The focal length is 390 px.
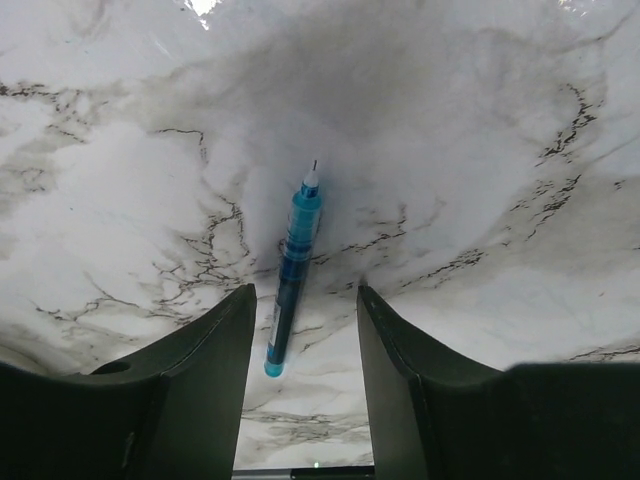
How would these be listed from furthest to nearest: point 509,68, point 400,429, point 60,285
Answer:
point 60,285
point 509,68
point 400,429

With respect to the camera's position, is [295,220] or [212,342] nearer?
[212,342]

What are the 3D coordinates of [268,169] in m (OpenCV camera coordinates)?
(-0.017, -0.023, 0.120)

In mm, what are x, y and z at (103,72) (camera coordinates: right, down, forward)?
(-61, -48, 107)

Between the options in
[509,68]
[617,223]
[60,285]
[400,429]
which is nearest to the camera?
[400,429]

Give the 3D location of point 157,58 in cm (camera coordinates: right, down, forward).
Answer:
(-4.3, -4.9, 10.2)

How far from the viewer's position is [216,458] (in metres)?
0.095

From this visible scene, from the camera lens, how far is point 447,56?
90mm

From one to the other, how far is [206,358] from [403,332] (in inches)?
1.83

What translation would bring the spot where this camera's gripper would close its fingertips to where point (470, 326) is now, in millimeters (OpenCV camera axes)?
(65, 14, 6)

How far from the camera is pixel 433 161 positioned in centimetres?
10.9

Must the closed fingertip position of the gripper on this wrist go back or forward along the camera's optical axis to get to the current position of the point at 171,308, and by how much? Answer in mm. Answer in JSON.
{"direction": "forward", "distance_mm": 32}

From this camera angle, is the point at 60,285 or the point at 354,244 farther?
the point at 60,285

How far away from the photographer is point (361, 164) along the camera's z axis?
0.372ft

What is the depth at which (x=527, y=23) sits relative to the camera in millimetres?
83

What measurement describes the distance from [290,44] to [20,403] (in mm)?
88

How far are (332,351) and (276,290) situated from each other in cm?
4.6

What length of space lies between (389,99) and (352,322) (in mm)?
96

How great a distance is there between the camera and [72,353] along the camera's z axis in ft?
0.768

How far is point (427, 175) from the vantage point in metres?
0.112

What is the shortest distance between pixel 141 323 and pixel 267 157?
4.97 inches

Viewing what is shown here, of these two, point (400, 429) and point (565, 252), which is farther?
point (565, 252)

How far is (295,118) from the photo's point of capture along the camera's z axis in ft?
0.351

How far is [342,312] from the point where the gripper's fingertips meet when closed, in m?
0.021

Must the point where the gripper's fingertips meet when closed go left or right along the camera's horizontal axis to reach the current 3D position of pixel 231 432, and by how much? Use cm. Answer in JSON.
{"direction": "left", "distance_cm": 2.0}

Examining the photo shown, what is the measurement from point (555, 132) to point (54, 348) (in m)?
0.274

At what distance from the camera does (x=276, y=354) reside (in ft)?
0.614
